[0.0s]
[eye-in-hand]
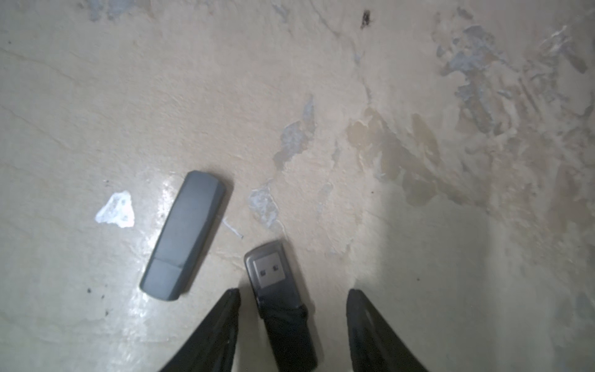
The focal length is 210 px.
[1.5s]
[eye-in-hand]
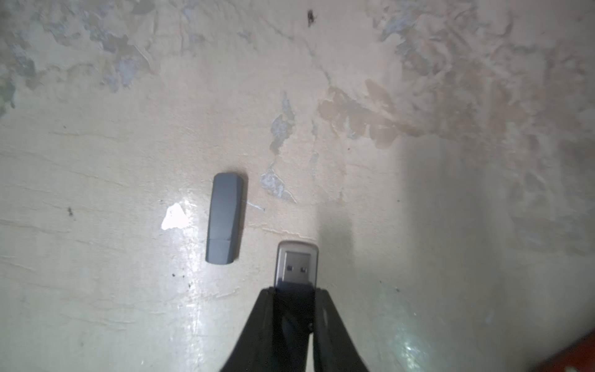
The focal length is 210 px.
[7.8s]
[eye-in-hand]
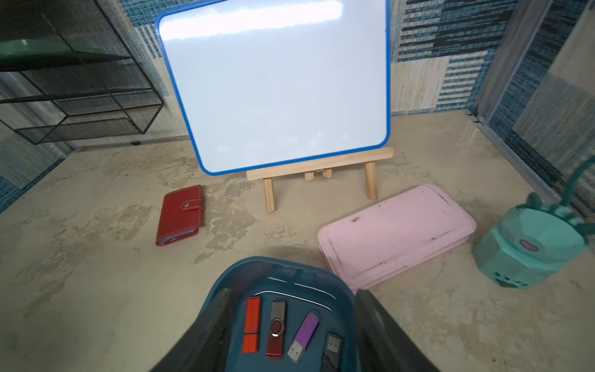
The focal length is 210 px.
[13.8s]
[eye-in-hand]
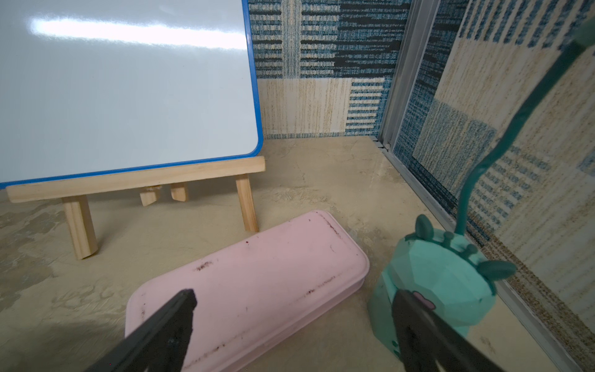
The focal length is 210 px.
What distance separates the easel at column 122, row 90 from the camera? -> About 19.2 centimeters
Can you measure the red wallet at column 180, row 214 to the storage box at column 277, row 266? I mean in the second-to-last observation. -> About 24.0 centimeters
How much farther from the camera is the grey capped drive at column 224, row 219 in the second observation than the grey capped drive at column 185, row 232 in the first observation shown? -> 3.9 centimeters
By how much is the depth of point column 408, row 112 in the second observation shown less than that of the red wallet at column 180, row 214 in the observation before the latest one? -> 23.6 centimeters
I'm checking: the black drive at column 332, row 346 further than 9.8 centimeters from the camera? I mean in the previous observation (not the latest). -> Yes
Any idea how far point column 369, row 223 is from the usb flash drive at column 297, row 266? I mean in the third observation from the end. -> About 7.1 centimeters
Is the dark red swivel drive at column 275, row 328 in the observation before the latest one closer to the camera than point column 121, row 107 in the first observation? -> No
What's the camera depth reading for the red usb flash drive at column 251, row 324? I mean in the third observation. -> About 25.7 centimeters
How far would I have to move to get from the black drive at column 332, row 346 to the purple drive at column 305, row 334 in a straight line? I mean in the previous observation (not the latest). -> About 3.3 centimeters
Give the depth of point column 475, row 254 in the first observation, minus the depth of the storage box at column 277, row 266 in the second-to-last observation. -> -13.5 centimeters
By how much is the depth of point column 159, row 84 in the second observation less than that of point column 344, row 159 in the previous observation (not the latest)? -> 16.2 centimeters
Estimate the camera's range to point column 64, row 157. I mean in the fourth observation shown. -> About 19.5 centimeters
